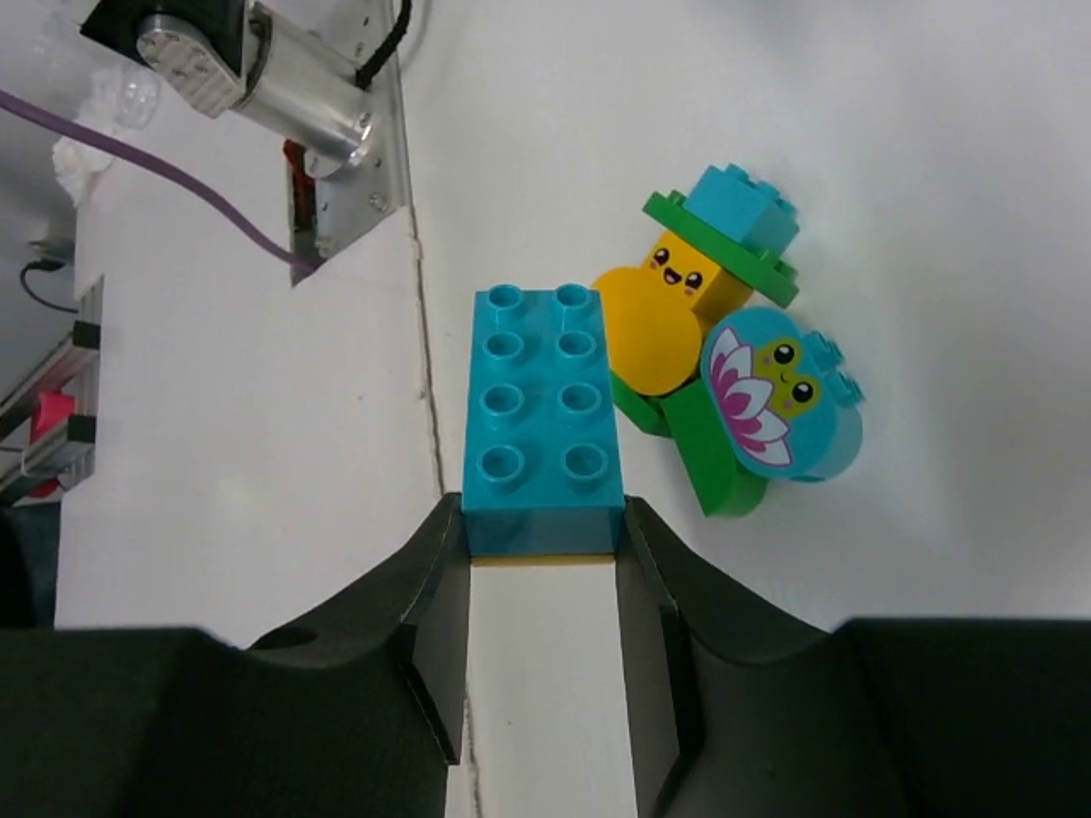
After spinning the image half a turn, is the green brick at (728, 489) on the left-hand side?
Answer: Yes
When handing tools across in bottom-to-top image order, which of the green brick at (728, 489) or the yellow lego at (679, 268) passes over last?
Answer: The yellow lego
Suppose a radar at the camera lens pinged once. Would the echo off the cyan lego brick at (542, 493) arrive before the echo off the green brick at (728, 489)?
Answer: Yes
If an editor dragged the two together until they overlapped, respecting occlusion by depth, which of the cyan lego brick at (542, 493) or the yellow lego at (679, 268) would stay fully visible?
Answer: The cyan lego brick
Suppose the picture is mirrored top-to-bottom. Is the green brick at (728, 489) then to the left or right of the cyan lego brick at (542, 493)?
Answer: Right
